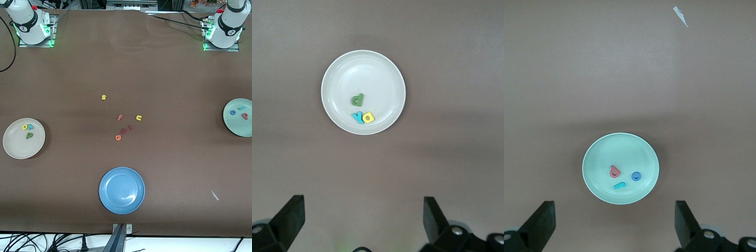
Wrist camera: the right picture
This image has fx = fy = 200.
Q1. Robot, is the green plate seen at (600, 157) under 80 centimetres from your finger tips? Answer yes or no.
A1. Yes.

